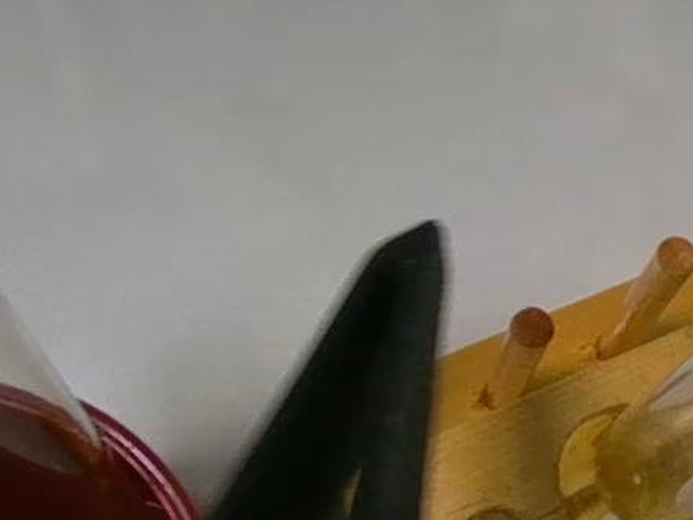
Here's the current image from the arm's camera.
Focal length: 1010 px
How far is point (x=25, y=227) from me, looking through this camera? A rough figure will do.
27 cm.

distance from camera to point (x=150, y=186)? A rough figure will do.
27 cm.

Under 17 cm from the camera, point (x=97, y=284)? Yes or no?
No.

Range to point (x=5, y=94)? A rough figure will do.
29 cm.

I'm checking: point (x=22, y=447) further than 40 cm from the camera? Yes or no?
No.

